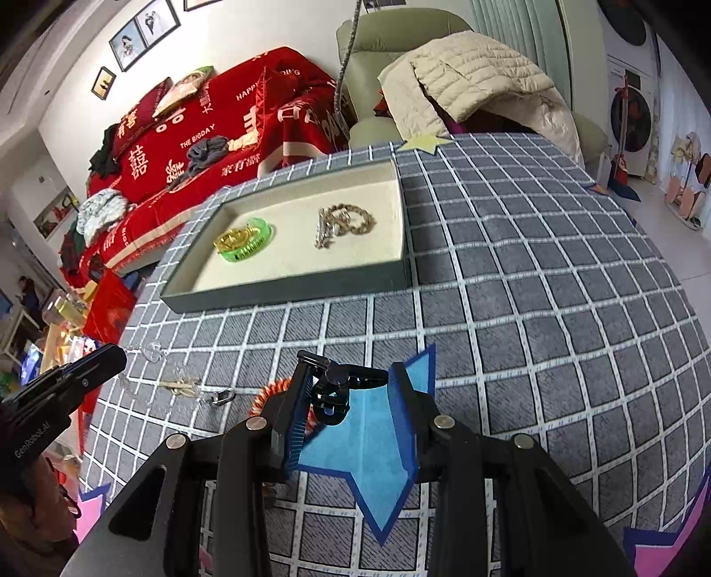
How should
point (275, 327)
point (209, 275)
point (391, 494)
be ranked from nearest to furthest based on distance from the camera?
1. point (391, 494)
2. point (275, 327)
3. point (209, 275)

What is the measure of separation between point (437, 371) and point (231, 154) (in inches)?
57.92

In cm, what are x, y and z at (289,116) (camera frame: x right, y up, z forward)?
(-20.7, 66.9, 79.4)

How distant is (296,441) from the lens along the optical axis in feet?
0.260

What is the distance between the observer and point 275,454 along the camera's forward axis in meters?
0.068

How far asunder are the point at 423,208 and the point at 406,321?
15.7 cm

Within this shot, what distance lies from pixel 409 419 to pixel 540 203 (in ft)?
1.026

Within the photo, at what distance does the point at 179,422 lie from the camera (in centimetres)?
20.4

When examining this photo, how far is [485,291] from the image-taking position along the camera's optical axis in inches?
8.03

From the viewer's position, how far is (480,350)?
0.580ft

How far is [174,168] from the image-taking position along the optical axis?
1.437 meters

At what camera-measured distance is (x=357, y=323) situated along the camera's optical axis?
0.222m

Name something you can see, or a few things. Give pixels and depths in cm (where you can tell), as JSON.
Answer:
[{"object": "black bracelet", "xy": [333, 391]}, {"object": "beige cord", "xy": [182, 386]}, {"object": "silver clasp", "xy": [222, 396], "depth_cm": 21.0}]

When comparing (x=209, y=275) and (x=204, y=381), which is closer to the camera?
(x=204, y=381)

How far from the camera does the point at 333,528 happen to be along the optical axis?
127 mm

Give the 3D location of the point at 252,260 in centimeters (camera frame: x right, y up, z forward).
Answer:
(-11.7, 5.2, 31.7)

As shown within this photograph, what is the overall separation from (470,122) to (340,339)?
66.1cm

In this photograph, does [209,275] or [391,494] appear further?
[209,275]
